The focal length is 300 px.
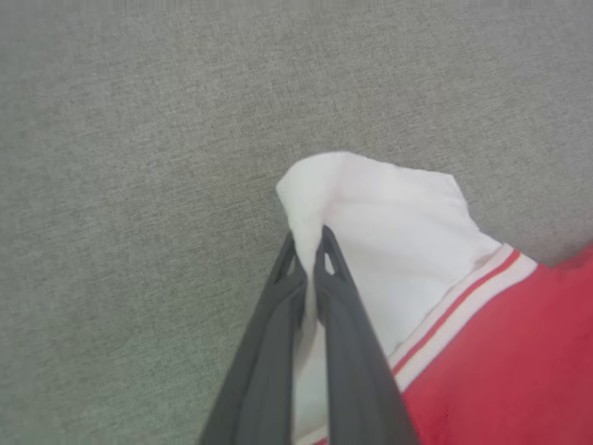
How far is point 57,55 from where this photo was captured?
168 millimetres

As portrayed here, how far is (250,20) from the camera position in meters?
0.173

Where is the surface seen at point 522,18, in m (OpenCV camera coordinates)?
(0.147, -0.134, 0.177)

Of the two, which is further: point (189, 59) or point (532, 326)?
point (189, 59)

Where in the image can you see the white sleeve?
[383,223]

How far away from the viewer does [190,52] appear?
16.8 cm

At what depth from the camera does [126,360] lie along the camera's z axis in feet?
0.471

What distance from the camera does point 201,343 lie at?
5.72 inches

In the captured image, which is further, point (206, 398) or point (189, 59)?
point (189, 59)

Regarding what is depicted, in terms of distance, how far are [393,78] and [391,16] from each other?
0.043 metres

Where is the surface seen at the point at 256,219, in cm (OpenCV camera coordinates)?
(-2.0, -0.2, 15.3)

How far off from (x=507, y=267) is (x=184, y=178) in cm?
17.0

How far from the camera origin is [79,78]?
0.542ft

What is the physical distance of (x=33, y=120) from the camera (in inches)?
6.33

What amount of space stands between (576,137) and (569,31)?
7.8 cm

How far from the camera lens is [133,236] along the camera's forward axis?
0.497 feet

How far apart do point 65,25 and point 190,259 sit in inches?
5.98
